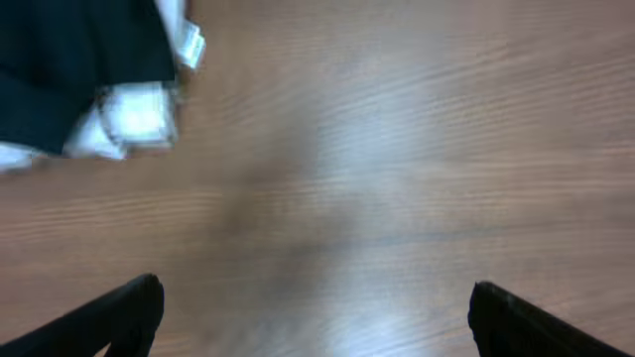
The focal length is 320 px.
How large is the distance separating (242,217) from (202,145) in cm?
9.0

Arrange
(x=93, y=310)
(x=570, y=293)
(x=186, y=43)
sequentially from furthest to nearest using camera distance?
1. (x=570, y=293)
2. (x=186, y=43)
3. (x=93, y=310)

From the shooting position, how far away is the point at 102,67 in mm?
257

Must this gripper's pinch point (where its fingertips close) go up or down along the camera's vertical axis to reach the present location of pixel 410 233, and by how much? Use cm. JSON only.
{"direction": "down", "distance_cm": 2.5}

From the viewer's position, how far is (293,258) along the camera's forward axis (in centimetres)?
35.4

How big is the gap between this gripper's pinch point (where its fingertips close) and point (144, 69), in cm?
26.2

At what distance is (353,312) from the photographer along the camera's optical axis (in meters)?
0.356

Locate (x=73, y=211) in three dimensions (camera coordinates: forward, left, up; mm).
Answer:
(353, 271, -35)

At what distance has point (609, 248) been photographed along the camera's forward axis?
0.353m

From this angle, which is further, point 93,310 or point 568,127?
point 568,127

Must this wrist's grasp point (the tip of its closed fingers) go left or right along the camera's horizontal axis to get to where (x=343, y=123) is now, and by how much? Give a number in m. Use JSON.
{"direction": "right", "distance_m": 0.028}

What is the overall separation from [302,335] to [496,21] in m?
0.405

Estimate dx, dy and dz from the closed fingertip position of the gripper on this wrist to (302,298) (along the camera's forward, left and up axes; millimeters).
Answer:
(261, 17, -98)

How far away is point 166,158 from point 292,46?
0.184 meters

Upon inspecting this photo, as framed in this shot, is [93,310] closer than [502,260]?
Yes

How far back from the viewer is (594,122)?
34.9 cm

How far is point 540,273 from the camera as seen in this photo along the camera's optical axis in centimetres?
35.4

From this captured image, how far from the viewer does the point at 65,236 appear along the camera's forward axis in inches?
13.94

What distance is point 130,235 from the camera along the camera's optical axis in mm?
354

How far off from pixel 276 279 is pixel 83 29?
28.4cm

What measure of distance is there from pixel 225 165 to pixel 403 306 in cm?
25.1

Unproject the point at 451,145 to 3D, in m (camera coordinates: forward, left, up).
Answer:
(0.350, -0.145, 0.038)

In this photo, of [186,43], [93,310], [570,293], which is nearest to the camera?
[93,310]

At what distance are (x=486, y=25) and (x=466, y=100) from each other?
0.084 meters

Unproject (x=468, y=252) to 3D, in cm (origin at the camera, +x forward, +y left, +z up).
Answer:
(35.4, -16.5, -8.0)

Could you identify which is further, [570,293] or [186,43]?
[570,293]

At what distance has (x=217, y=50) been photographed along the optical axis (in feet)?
1.142
